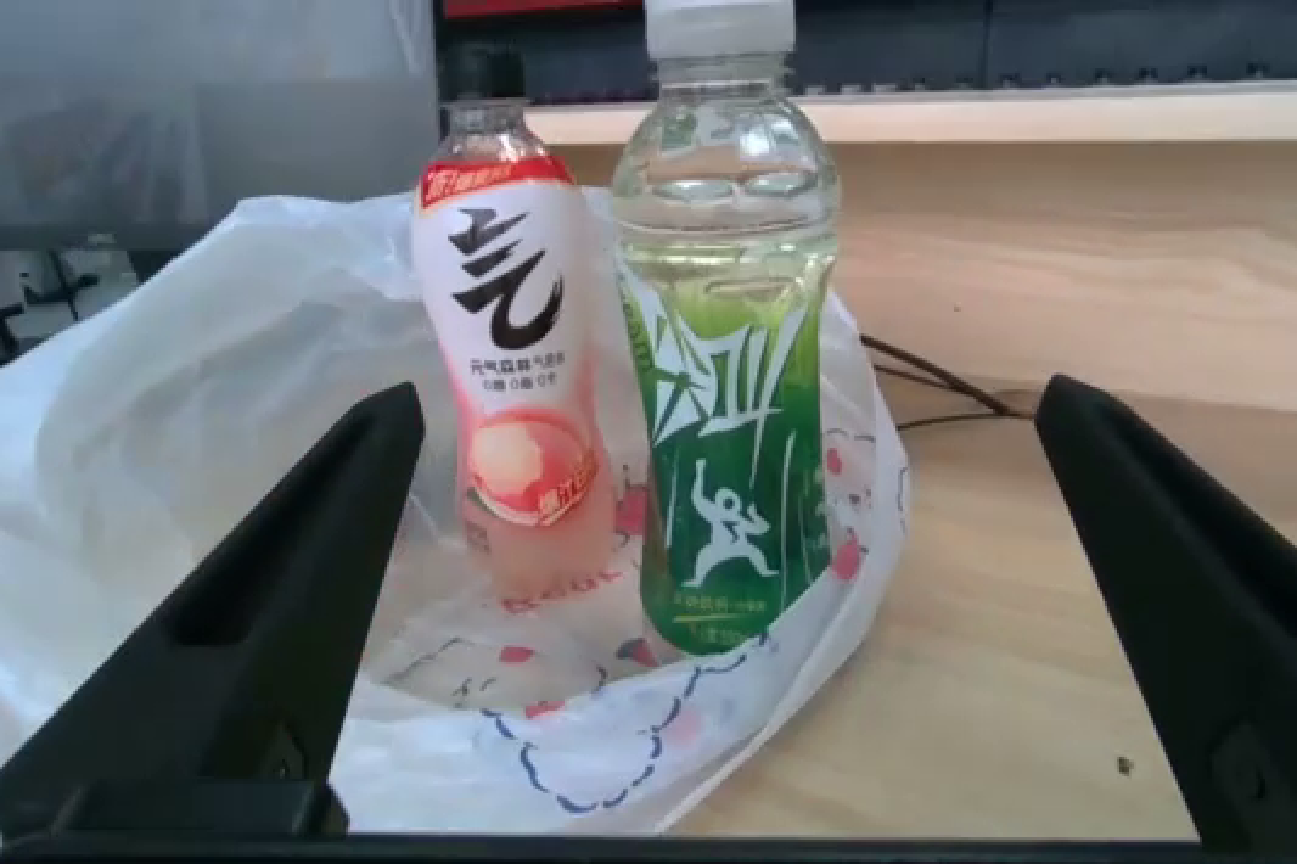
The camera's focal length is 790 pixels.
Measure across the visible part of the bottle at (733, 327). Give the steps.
Real size ≈ 5.6 cm
Endpoints: (629, 327), (818, 327)
Apparent size = 818 − 629 = 189 px
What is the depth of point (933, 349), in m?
0.536
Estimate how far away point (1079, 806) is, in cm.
23.4
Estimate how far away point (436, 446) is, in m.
0.376
